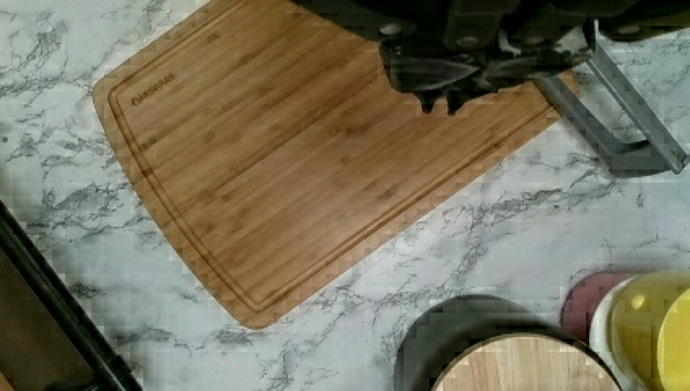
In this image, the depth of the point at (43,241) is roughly 0.50 m.
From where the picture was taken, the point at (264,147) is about 0.49 m away.
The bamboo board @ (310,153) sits 0.49 m from the camera.
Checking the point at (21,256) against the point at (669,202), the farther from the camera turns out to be the point at (669,202).
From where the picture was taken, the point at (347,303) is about 0.50 m away.
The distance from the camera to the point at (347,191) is 0.49 m.
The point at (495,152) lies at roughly 0.49 m from the camera.
